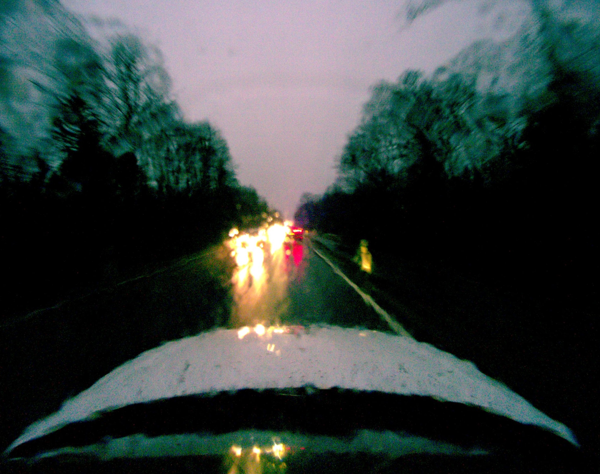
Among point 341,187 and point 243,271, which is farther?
point 341,187

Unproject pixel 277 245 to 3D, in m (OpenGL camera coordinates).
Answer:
(-1.98, -0.79, -23.74)

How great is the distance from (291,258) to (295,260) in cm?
37

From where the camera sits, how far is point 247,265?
10.5 m

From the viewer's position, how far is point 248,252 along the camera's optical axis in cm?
2279

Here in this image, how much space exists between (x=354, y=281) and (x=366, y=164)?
16.5 meters

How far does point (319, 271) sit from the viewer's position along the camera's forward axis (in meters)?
9.13

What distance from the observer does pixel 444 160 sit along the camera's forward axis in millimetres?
22094

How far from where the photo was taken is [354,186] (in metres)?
33.2

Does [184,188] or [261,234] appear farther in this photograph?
[184,188]

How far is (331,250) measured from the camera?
18729 millimetres

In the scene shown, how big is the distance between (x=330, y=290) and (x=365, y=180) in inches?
1180

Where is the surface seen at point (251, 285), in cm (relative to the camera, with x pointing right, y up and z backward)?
(-128, -127, -709)

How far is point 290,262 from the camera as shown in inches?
933

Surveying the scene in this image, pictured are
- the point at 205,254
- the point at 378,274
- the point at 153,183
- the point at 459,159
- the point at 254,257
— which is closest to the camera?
the point at 378,274

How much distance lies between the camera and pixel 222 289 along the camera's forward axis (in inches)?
259

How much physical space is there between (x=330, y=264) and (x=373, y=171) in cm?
2490

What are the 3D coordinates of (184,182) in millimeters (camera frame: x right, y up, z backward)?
(-14046, 6557, -31625)

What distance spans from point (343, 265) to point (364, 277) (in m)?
2.76

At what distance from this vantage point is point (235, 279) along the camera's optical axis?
7.83 metres

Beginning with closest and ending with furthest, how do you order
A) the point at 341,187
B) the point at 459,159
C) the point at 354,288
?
1. the point at 354,288
2. the point at 459,159
3. the point at 341,187

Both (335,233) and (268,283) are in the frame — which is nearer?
(268,283)

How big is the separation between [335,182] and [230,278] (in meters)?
30.5
